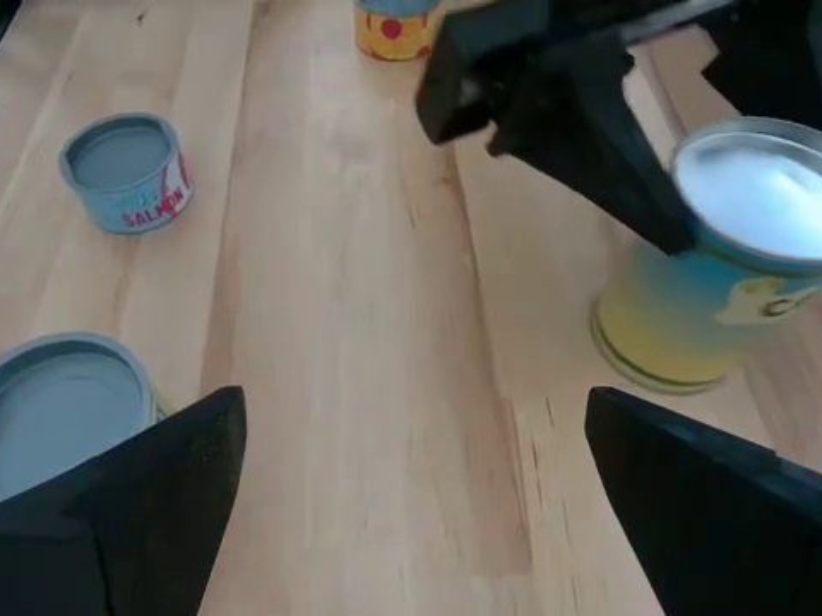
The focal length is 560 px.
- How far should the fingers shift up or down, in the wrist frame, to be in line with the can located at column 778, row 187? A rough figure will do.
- 3 centimeters up.
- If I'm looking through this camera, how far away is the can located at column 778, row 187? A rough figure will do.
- 19 centimeters.
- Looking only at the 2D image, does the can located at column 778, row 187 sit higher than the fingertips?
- Yes.
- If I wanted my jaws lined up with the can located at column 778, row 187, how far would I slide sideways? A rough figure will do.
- 13 centimeters right.
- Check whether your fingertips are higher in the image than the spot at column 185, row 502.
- Yes.
